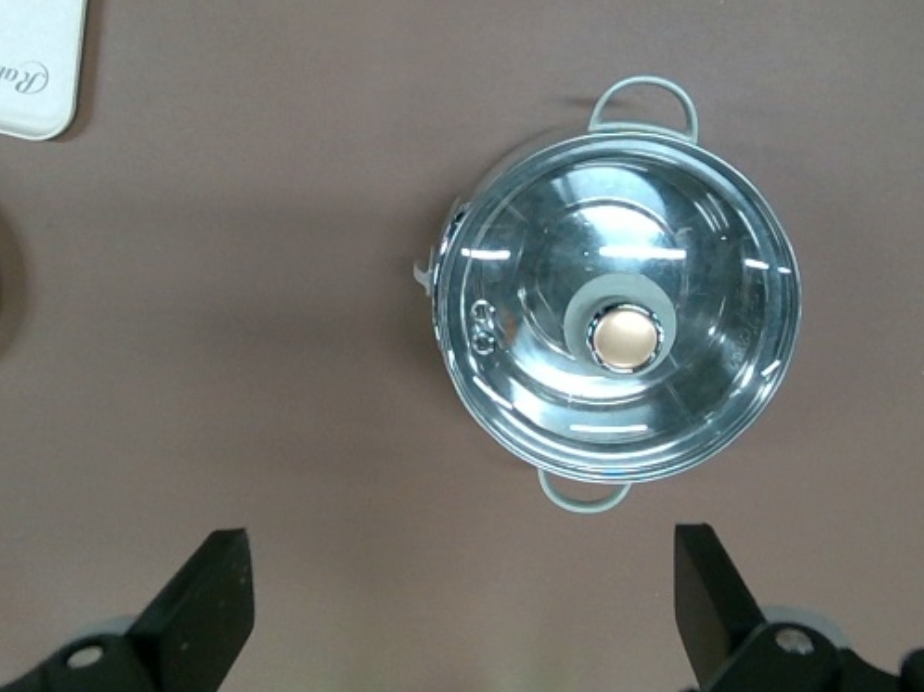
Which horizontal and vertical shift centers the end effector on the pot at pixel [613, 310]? Shift it 73 millimetres to the right and 10 millimetres up.
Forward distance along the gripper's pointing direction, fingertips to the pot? 263 millimetres ahead.
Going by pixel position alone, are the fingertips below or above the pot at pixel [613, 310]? In the image, the fingertips are below the pot at pixel [613, 310].
